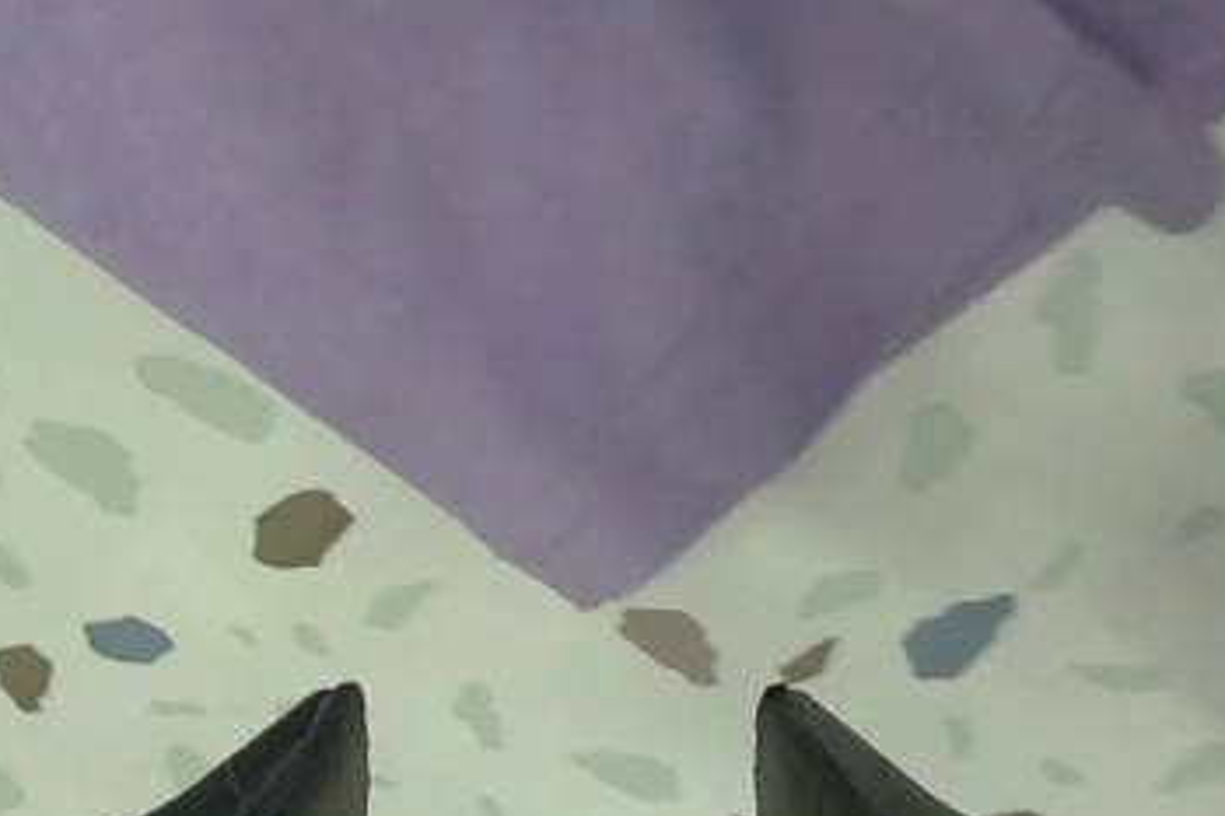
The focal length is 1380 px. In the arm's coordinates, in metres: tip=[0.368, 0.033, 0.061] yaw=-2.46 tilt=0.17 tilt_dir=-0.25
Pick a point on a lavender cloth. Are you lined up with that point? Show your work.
Lavender cloth: at (561, 71)
Where the gripper would land: (602, 412)
Offset right in the image ≈ -0.005 m
Offset up in the image ≈ 0.049 m
Image right, in the arm's axes = (cos(yaw), sin(yaw)) = (cos(-2.46), sin(-2.46)) = (-0.777, -0.630)
Image up, in the arm's axes = (-sin(yaw), cos(yaw)) = (0.630, -0.777)
Move = offset right × image right + offset up × image up = -0.005 × (-0.777, -0.630) + 0.049 × (0.630, -0.777) = (0.035, -0.035) m
Target = tip + move = (0.368, 0.033) + (0.035, -0.035) = (0.403, -0.002) m
Length of the move = √(0.035² + (-0.035)²) = 0.049 m
Lined up (within 0.02 m)? 0.049 ≥ 0.02, so no
